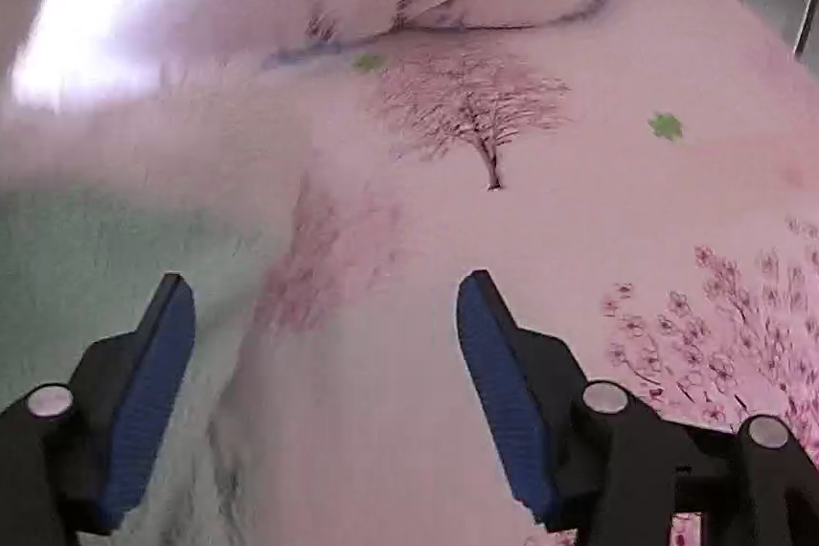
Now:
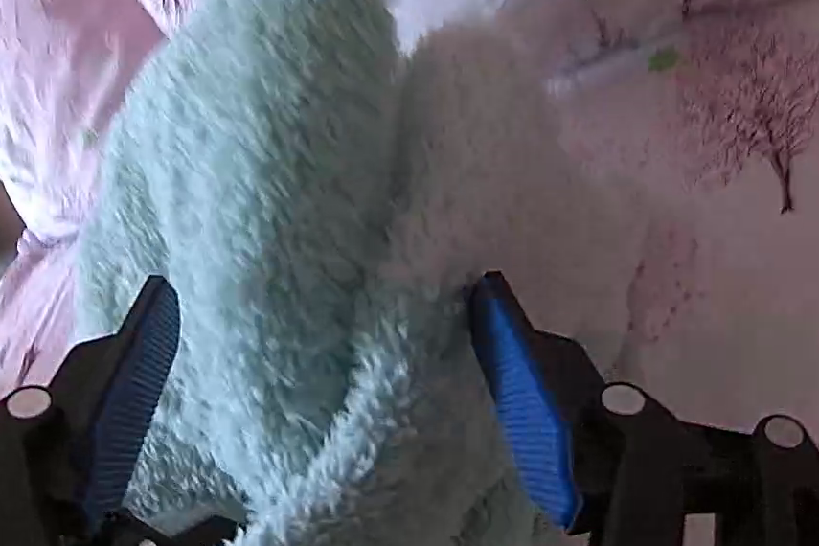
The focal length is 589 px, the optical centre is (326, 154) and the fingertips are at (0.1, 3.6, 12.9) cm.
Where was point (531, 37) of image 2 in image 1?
[242, 1]
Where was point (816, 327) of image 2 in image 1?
[535, 286]
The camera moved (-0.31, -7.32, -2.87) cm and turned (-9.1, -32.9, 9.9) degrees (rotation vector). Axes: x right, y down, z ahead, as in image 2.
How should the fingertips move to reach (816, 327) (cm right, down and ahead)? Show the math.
Match in image 1: (535, 286)
Lens distortion: too large to triangulate
Depth by eye ≈ 17.7 cm
Right of the camera ≈ 20.9 cm
Down from the camera ≈ 7.3 cm
From the fingertips = (right, down, depth) - fingertips = (20.9, 7.3, 17.7) - (0.1, 3.6, 12.9) = (20.8, 3.7, 4.8) cm
Between the fingers? no
